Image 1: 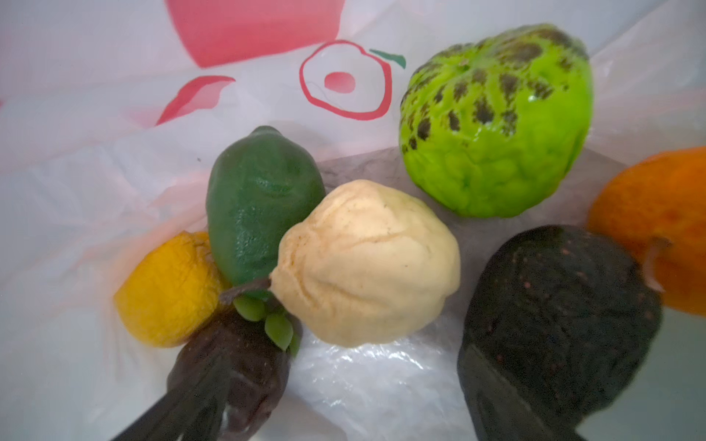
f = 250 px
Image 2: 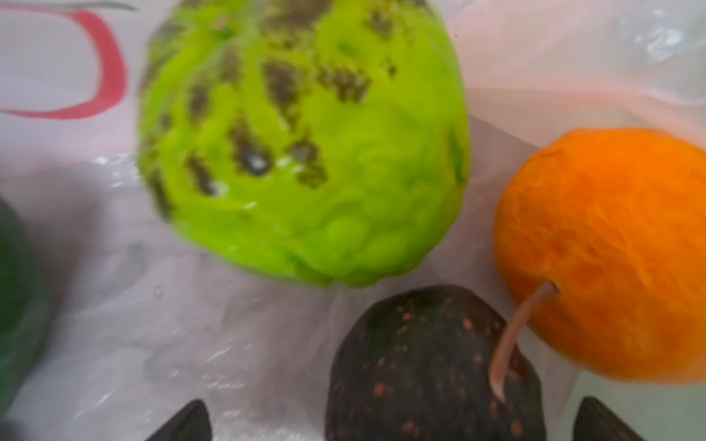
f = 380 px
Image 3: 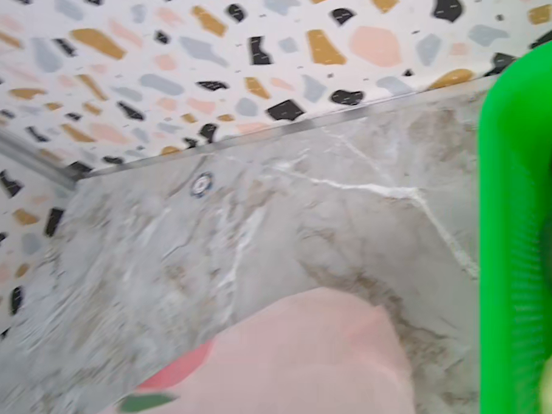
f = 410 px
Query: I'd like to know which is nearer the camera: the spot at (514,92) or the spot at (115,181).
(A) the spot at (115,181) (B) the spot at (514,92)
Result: B
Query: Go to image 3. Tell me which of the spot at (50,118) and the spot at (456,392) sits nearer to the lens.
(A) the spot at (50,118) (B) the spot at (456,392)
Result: B
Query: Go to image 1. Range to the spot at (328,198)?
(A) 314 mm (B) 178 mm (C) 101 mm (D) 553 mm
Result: C
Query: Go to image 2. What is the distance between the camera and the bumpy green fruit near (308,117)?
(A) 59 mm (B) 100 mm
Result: A
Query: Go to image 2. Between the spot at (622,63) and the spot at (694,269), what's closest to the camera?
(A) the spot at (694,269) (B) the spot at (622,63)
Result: A
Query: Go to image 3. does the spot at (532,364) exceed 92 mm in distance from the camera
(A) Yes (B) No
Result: A
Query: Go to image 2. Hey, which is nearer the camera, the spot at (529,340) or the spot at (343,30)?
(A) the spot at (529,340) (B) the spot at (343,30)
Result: B
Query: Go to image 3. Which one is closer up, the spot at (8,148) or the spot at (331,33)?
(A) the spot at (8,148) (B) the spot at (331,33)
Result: B
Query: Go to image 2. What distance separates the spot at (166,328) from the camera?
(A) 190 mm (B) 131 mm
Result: B
